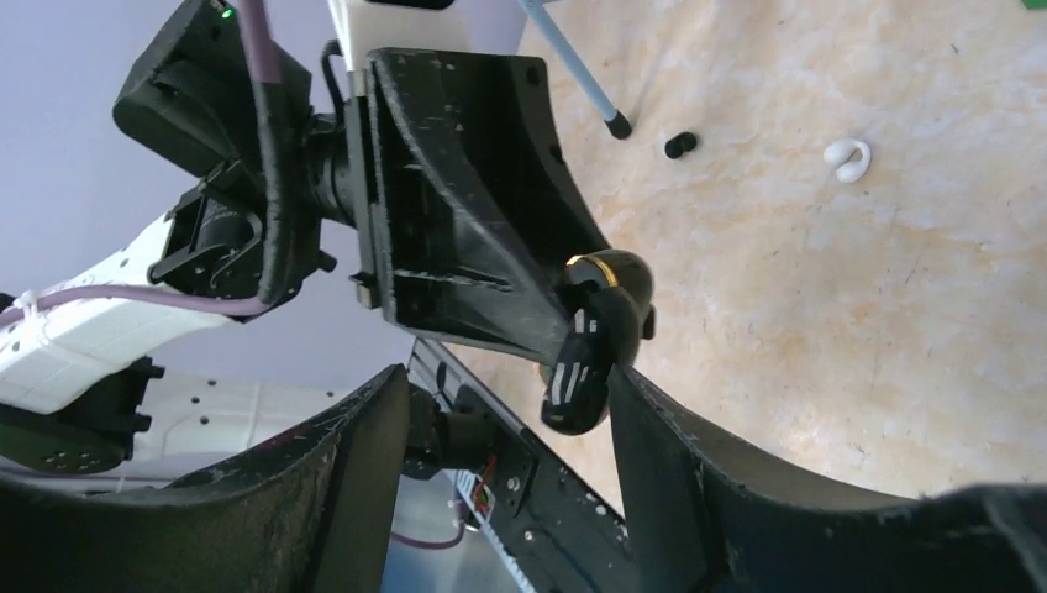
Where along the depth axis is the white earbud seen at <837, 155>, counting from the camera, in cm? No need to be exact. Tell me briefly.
The white earbud seen at <837, 155> lies at roughly 32 cm from the camera.
